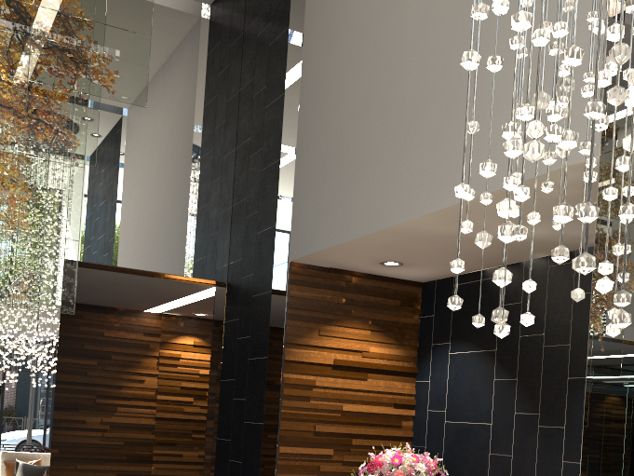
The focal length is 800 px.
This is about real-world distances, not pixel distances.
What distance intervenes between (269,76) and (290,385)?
2.80 metres

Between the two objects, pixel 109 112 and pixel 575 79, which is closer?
pixel 575 79

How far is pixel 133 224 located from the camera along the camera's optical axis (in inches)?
293

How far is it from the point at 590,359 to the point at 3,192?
4413 millimetres

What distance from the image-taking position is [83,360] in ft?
32.3

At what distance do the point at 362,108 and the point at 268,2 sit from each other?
2.39 m

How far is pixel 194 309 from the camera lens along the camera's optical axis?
987cm

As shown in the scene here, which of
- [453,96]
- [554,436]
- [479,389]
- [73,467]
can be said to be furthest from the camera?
[73,467]

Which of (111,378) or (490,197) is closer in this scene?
(490,197)

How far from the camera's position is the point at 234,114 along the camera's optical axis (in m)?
8.11

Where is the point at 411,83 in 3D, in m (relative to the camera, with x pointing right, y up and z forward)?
(0.59, 0.93, 5.36)

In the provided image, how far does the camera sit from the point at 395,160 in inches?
212

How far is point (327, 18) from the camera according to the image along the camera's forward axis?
6639 millimetres

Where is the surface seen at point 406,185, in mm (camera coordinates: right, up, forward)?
(555, 308, 5199)

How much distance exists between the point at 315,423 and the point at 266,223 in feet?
5.91

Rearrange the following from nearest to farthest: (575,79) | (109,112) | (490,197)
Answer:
1. (490,197)
2. (575,79)
3. (109,112)

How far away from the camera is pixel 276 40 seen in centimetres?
752

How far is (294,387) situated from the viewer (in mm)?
6400

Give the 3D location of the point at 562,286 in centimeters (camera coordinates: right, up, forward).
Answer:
(169, -34, 562)

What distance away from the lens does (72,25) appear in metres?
6.56

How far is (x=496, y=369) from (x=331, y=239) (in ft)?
5.19

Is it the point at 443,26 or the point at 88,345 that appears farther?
the point at 88,345

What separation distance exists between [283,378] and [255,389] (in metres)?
0.53
